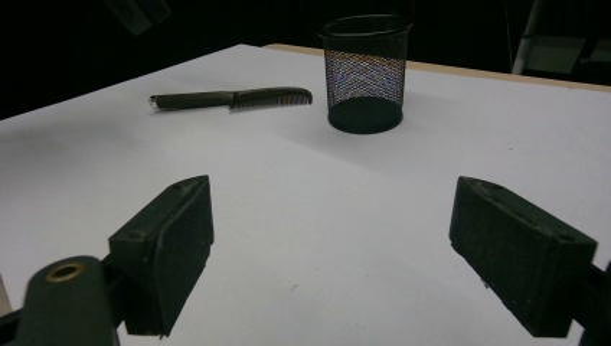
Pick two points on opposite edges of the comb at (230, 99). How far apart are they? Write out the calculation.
Real size ≈ 21.5 cm
Opposite edges: (150, 105), (310, 94)
Apparent size = √((310 − 150)² + (105 − 94)²) = 160 px
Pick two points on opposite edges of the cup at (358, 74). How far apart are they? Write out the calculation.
Real size ≈ 7.5 cm
Opposite edges: (326, 74), (404, 74)
Apparent size = 404 − 326 = 78 px
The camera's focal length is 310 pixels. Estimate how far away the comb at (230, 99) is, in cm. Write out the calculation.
Distance = focal length × real size / apparent size = 310 × 21.5 / 160 = 41.7 cm
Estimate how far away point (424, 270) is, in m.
0.187
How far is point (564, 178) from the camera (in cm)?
23.9
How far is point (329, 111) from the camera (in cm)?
34.0
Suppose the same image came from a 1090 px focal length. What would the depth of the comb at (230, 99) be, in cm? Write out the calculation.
Distance = focal length × real size / apparent size = 1090 × 21.5 / 160 = 146.5 cm
